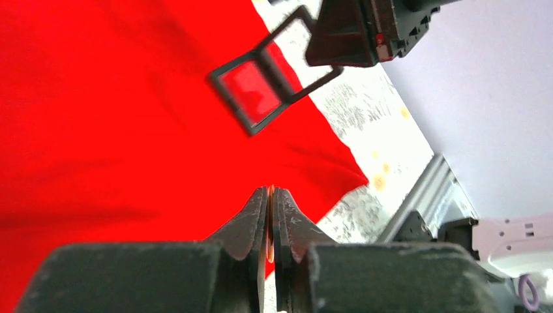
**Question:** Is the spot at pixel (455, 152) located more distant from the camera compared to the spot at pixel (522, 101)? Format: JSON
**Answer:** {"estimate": true}

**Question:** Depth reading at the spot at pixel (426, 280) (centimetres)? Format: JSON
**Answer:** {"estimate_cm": 3.0}

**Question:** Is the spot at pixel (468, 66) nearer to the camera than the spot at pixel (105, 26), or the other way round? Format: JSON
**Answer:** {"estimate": "spot at pixel (105, 26)"}

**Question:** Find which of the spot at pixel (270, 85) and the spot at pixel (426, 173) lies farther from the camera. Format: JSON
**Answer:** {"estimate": "spot at pixel (426, 173)"}

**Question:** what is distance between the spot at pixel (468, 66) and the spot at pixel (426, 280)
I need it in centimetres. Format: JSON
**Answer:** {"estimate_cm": 67.4}

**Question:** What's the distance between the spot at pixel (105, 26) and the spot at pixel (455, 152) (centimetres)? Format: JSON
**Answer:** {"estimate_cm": 71.9}

